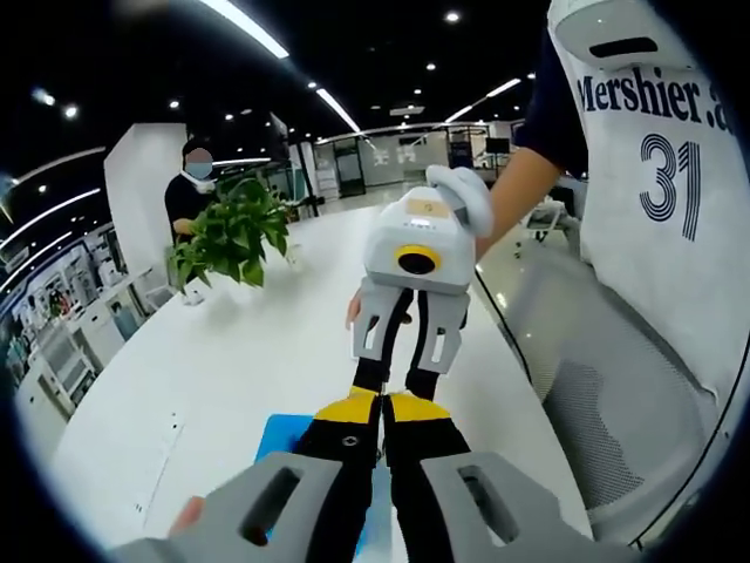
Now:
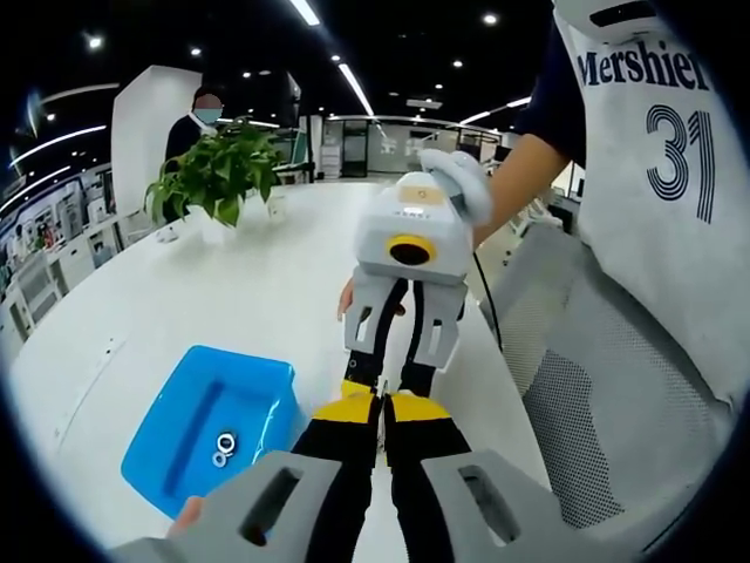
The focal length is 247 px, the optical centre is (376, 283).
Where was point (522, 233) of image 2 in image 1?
[528, 224]
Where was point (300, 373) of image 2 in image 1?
hidden
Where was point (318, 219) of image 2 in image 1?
[336, 261]
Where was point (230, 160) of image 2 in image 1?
[243, 226]
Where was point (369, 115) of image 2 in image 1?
[356, 132]
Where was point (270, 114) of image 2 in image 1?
[259, 149]
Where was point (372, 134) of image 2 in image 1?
[362, 149]
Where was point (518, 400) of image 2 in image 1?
[539, 407]
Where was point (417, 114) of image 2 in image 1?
[402, 122]
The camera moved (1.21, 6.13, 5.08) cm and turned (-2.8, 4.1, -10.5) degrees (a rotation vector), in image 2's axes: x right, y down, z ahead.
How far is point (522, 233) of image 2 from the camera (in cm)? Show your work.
In image 1: (528, 224)
Lens distortion: too large to triangulate
Depth by eye: about 190.8 cm
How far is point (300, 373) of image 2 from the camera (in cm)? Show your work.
In image 1: hidden, so can't triangulate
Depth by eye: about 25.0 cm
